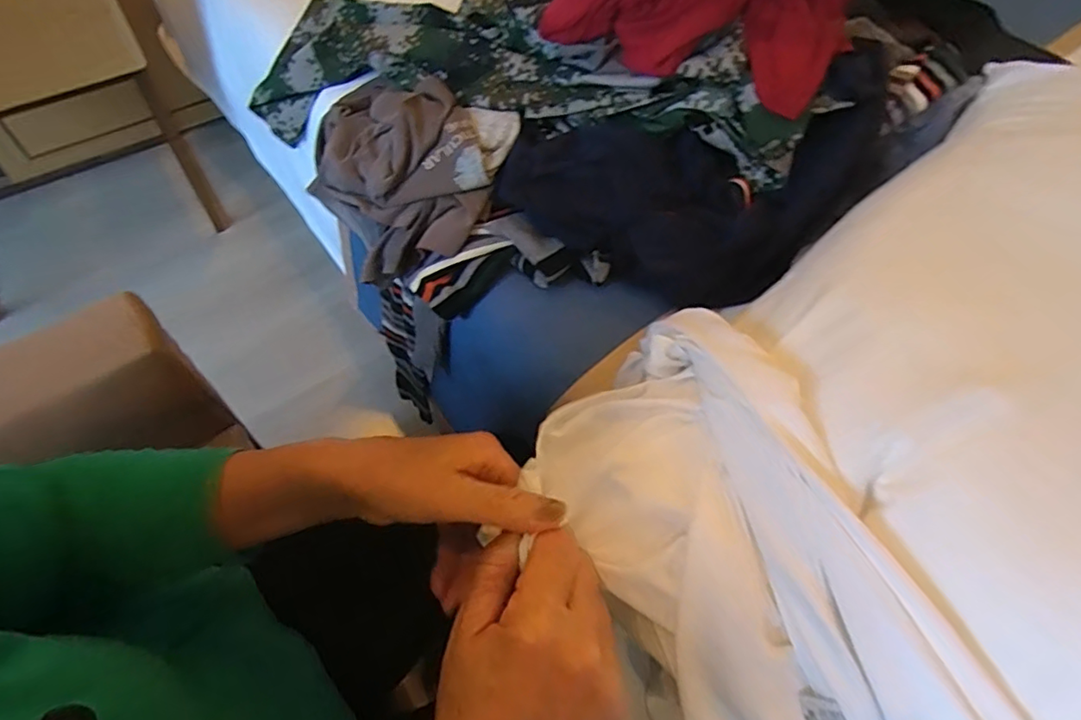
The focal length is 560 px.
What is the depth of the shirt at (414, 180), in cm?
67.0
